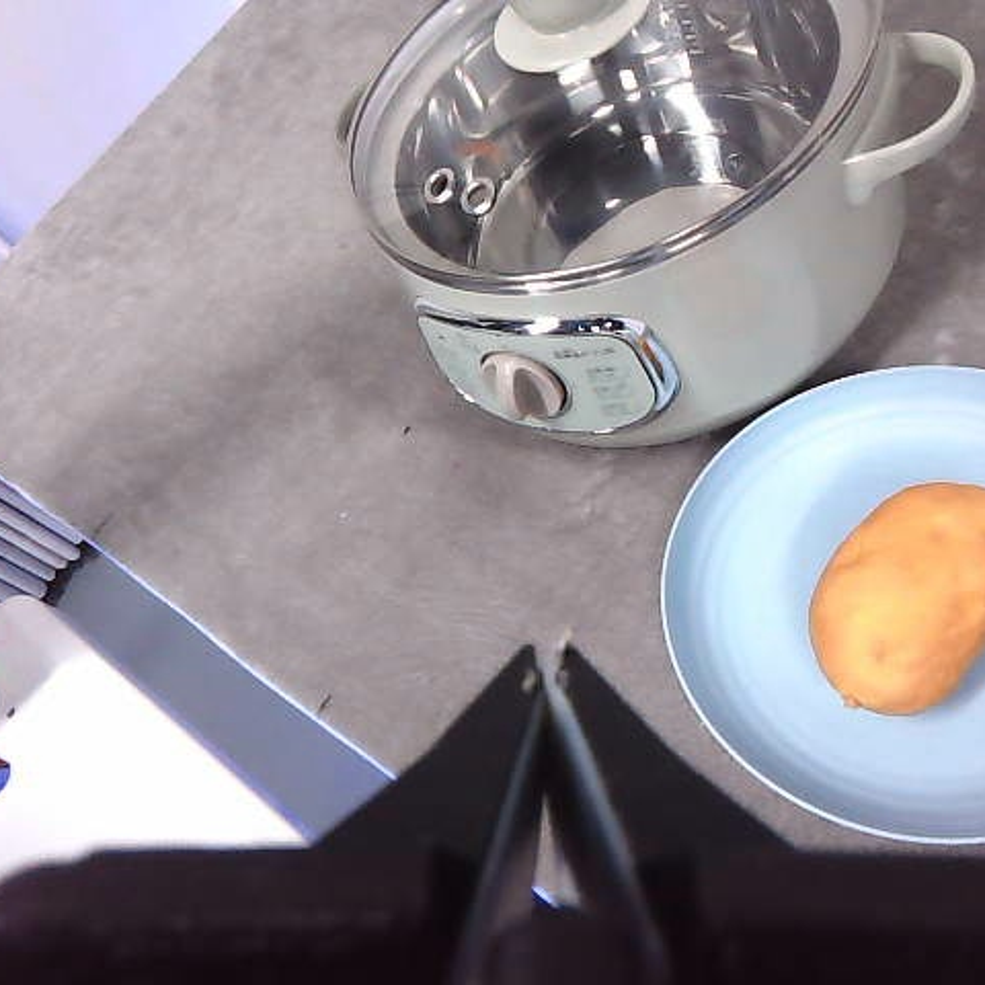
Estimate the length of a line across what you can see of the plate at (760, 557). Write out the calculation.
True size: about 19.7 cm
Edge pixels: (924, 366), (924, 842)
Size in pixels = 842 - 366 = 476 px
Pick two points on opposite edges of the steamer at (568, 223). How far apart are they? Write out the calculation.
True size: about 23.4 cm
Edge pixels: (366, 223), (901, 223)
Size in pixels = 901 - 366 = 535 px
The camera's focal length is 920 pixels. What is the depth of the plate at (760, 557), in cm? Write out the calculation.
Depth = focal length * true size / size in pixels = 920 * 19.7 / 476 = 38.1 cm
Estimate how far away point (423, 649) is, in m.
0.453
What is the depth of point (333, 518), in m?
0.512
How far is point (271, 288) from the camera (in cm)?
62.9
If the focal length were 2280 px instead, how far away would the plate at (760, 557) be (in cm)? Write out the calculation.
Depth = focal length * true size / size in pixels = 2280 * 19.7 / 476 = 94.4 cm
